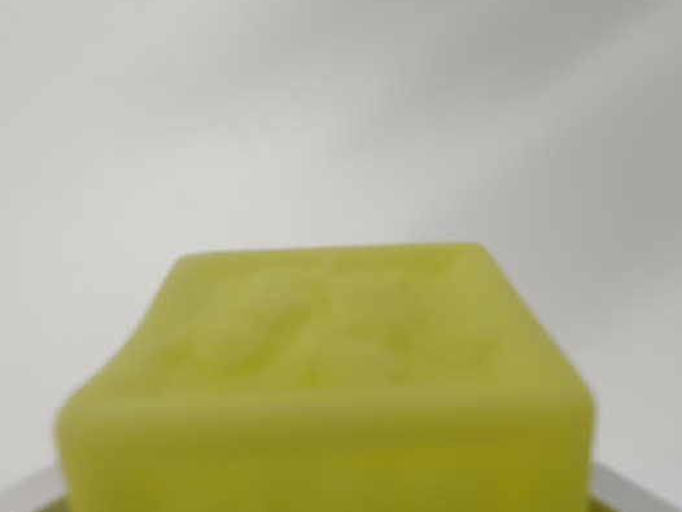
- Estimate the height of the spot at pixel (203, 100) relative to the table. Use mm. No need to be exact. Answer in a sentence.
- Its height is 0 mm.
